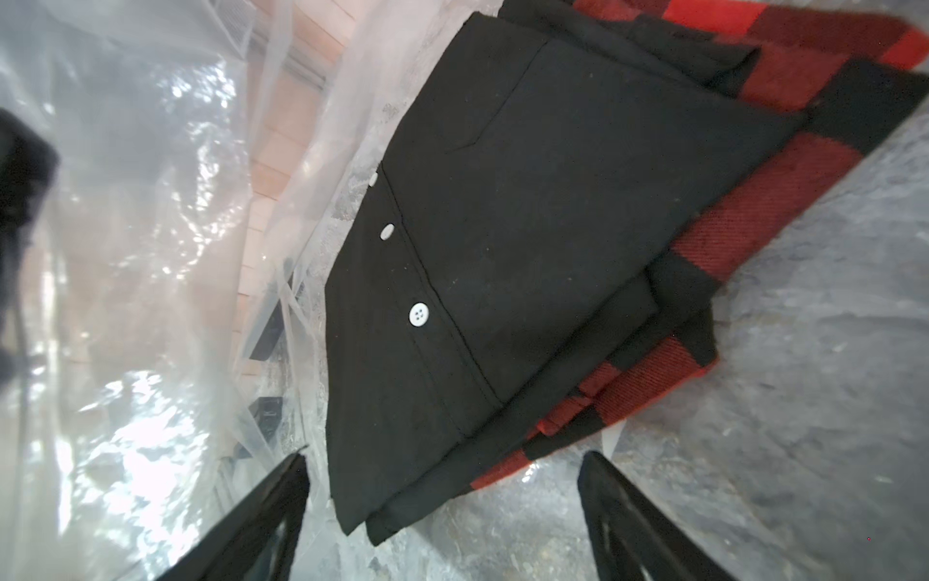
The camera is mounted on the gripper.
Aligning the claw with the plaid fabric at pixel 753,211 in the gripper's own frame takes 10 centimeters right and 6 centimeters up.
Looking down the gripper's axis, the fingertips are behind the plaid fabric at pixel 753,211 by 4 centimeters.
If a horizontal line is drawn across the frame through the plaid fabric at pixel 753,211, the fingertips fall below it.
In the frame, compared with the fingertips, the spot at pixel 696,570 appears lower.
